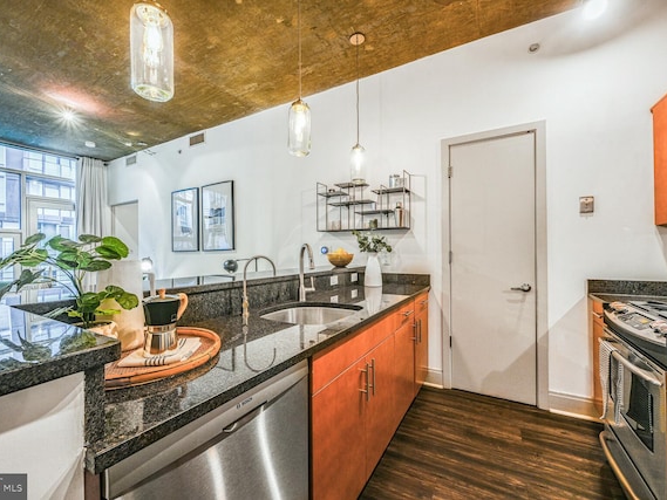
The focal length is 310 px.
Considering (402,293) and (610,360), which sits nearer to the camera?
(610,360)

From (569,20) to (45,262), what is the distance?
11.1 ft

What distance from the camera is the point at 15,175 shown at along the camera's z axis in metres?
4.82

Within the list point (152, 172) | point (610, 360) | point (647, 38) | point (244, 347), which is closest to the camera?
point (244, 347)

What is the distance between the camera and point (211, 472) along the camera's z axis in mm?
724

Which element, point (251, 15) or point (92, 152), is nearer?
point (251, 15)

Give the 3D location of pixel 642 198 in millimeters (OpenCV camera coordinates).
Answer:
(2046, -342, 2174)

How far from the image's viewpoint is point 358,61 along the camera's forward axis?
2906 mm

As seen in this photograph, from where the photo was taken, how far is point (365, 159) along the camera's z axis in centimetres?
312

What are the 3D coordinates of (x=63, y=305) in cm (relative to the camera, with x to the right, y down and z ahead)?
(-89, 18, 100)

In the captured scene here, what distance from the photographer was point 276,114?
150 inches

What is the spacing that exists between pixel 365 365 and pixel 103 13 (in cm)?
302

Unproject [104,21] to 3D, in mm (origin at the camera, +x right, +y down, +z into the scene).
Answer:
(-1736, -1733, 2317)

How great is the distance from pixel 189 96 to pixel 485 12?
118 inches

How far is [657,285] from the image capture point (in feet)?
6.88

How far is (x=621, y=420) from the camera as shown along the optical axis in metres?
1.64

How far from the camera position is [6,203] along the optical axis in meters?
4.70

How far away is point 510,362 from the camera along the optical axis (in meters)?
2.54

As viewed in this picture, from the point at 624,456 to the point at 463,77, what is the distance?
2.74m

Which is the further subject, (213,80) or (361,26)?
(213,80)

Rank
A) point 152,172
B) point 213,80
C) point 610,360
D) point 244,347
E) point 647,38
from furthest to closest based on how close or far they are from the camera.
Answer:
point 152,172
point 213,80
point 647,38
point 610,360
point 244,347

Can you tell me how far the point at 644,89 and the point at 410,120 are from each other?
61.2 inches

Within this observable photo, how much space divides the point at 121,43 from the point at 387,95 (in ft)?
7.78
